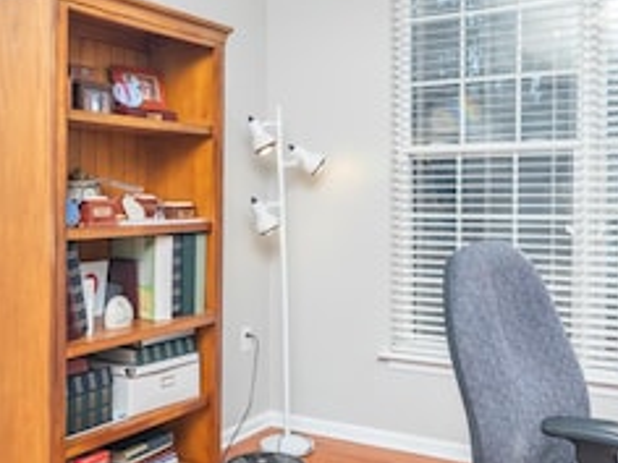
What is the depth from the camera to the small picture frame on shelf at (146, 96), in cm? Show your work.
Edges: (112, 69), (174, 116)
True span across the view: about 27.2 cm
Span in the image = sqrt((174 - 112)^2 + (116 - 69)^2) = 78 px
Focal length: about 790 px
Depth = focal length * true span / span in the image = 790 * 27.2 / 78 = 275.5 cm
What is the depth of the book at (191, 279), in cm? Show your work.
Edges: (189, 233), (189, 314)
True span across the view: about 29.1 cm
Span in the image = 314 - 233 = 81 px
Depth = focal length * true span / span in the image = 790 * 29.1 / 81 = 283.8 cm
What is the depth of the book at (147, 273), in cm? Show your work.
Edges: (146, 236), (145, 321)
True span across the view: about 29.1 cm
Span in the image = sqrt((146 - 145)^2 + (321 - 236)^2) = 85 px
Depth = focal length * true span / span in the image = 790 * 29.1 / 85 = 270.5 cm
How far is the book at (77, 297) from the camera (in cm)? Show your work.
Edges: (74, 244), (77, 339)
True span across the view: about 28.6 cm
Span in the image = sqrt((77 - 74)^2 + (339 - 244)^2) = 95 px
Depth = focal length * true span / span in the image = 790 * 28.6 / 95 = 237.8 cm
